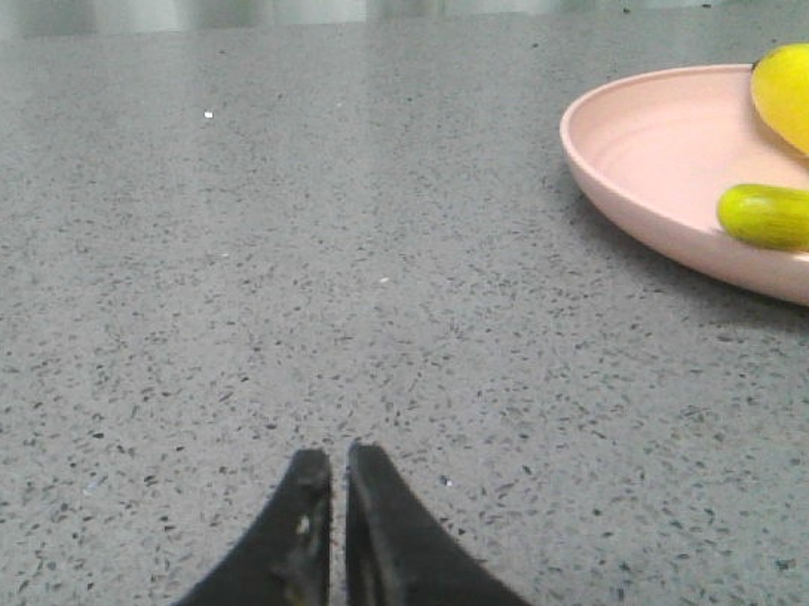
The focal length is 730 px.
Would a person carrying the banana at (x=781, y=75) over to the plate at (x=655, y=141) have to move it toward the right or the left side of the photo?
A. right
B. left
B
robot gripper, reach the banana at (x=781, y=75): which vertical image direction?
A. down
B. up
B
